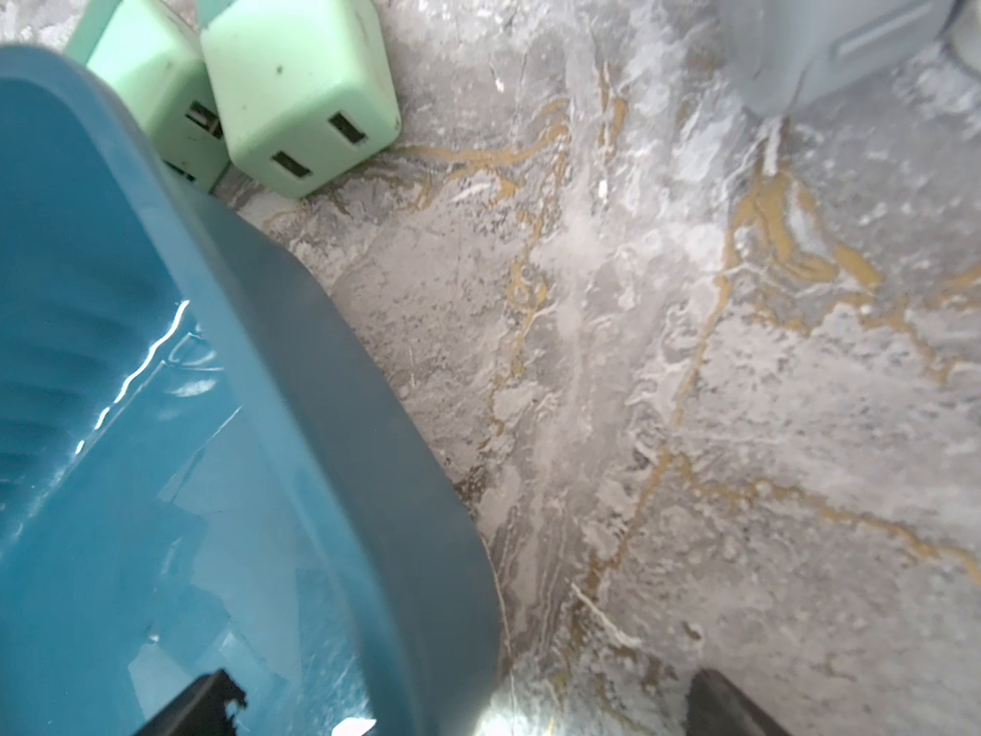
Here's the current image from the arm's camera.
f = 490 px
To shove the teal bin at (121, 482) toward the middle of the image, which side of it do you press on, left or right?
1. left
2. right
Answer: 1.
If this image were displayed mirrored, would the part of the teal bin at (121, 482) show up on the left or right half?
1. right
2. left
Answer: 1.
